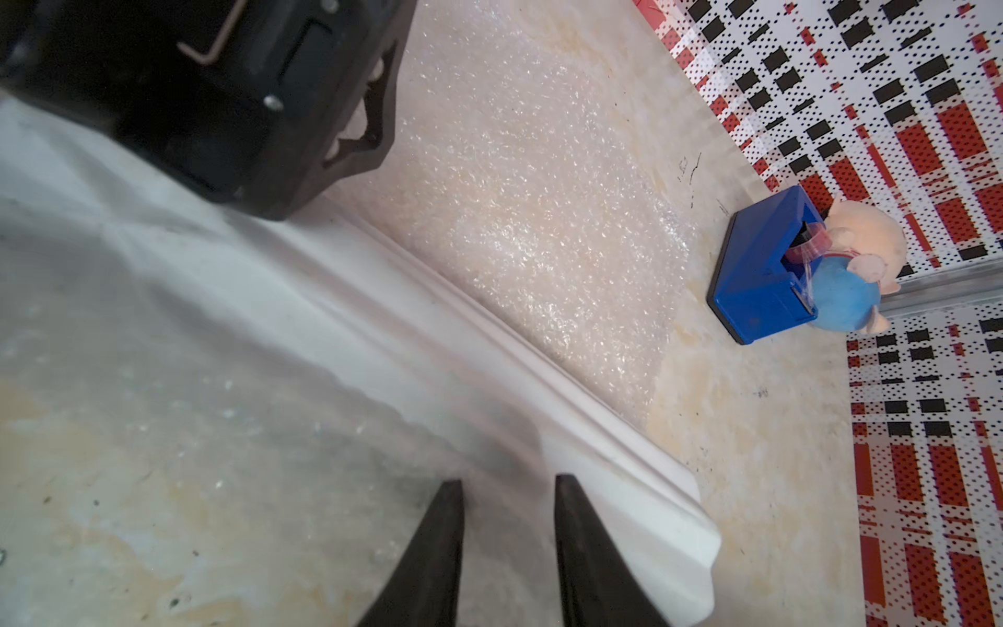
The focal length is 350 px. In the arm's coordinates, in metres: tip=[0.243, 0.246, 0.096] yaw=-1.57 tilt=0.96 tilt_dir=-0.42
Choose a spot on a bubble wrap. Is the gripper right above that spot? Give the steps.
Bubble wrap: at (510, 190)
Where the gripper would land: (412, 488)
Offset right in the image: about 0.047 m
Offset up in the image: about 0.176 m
Image right, in the arm's axes = (cos(yaw), sin(yaw)) = (cos(-1.57), sin(-1.57)) = (0.001, -1.000)
Image up, in the arm's axes = (-sin(yaw), cos(yaw)) = (1.000, 0.001)
Move = offset right * image right + offset up * image up = 0.047 * (0.001, -1.000) + 0.176 * (1.000, 0.001) = (0.176, -0.047) m
Goal = tip + move = (0.243, 0.246) + (0.176, -0.047) = (0.419, 0.199) m
Distance to move = sqrt(0.176^2 + (-0.047)^2) = 0.182 m
Lined up (within 0.02 m)? 0.182 >= 0.02, so no
